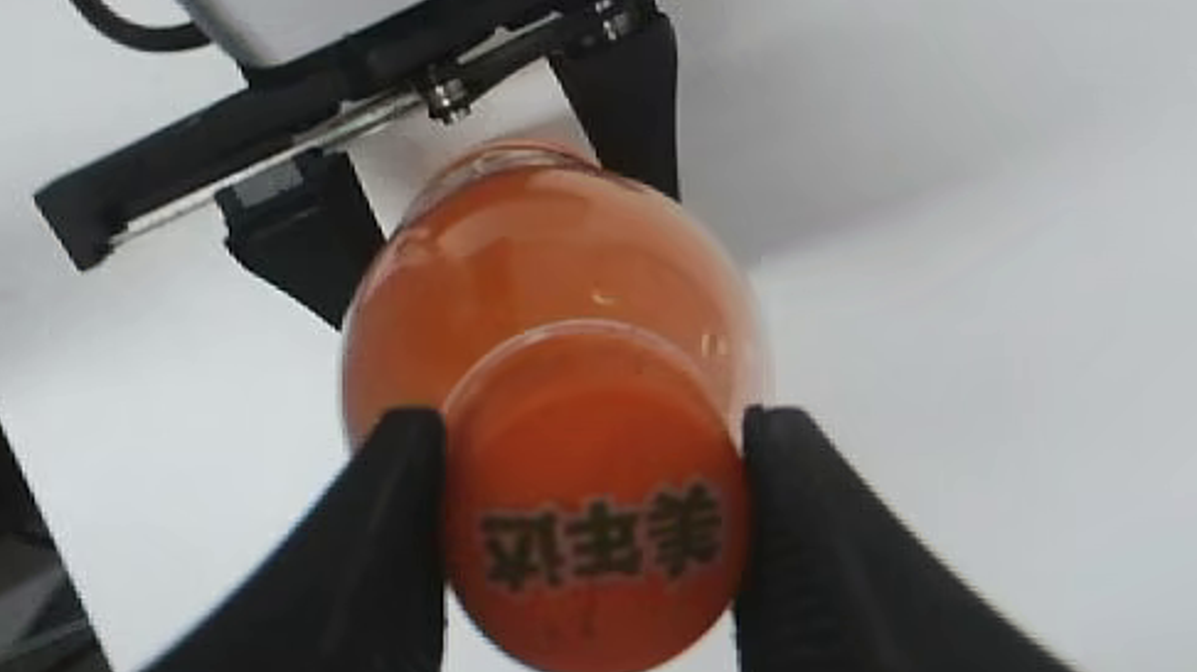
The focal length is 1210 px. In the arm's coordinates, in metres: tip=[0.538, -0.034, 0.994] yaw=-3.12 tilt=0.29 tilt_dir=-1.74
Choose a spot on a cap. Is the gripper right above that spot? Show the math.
Cap: at (592, 540)
Going straight down, the gripper lands at: (597, 503)
Gap right in the picture ≈ -0.002 m
Gap up in the picture ≈ 0.000 m
Picture right, in the arm's axes = (cos(yaw), sin(yaw)) = (cos(-3.12), sin(-3.12)) = (-1.000, -0.022)
Picture up, in the arm's axes = (-sin(yaw), cos(yaw)) = (0.022, -1.000)
Move = gap right × picture right + gap up × picture up = -0.002 × (-1.000, -0.022) + 0.000 × (0.022, -1.000) = (0.002, 0.000) m
New position = tip + move = (0.538, -0.034) + (0.002, 0.000) = (0.540, -0.034) m
Distance to move = √(0.002² + 0.000²) = 0.002 m
Lined up (within 0.02 m)? 0.002 < 0.02, so yes
